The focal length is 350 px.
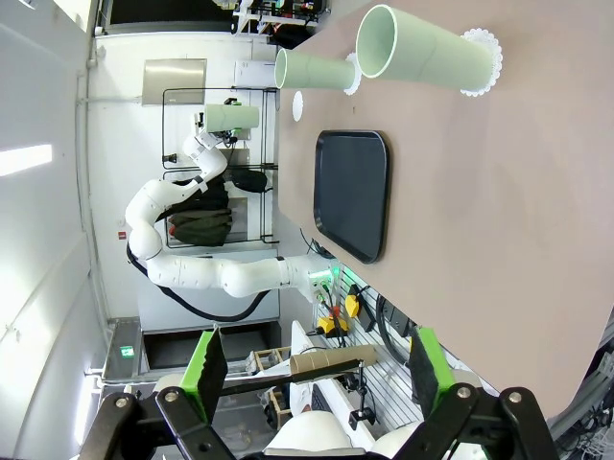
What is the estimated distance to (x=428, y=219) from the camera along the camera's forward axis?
1.697ft

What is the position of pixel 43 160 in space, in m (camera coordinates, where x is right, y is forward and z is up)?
(-2.372, 2.402, 0.709)

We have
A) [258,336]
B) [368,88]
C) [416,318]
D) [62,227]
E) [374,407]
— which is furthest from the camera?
[258,336]

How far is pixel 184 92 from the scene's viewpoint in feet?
12.42

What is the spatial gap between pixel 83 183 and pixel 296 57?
3.99 metres

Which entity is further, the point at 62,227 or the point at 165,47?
the point at 165,47

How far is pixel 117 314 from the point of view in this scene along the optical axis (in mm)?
4417

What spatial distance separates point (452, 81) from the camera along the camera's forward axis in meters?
0.36

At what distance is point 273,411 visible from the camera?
316.7 cm

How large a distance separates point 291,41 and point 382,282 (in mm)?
3201

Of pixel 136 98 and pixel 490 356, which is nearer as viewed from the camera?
pixel 490 356

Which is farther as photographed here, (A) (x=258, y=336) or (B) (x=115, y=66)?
(A) (x=258, y=336)

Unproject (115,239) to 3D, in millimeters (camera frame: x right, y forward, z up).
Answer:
(-2545, 4097, 6)

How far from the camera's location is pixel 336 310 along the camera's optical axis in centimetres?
115.5

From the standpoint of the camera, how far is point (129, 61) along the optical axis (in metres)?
3.43

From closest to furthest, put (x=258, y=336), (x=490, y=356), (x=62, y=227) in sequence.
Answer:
(x=490, y=356)
(x=62, y=227)
(x=258, y=336)

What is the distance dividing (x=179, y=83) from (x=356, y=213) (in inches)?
153.02

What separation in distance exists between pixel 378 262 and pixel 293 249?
10.764 ft

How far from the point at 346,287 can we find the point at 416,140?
2.244ft

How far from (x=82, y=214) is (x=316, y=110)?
3893 millimetres

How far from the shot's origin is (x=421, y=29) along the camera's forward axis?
30.0 centimetres

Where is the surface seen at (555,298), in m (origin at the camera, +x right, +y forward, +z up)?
(0.272, 0.308, -0.065)

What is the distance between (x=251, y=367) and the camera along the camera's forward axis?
3.61 m
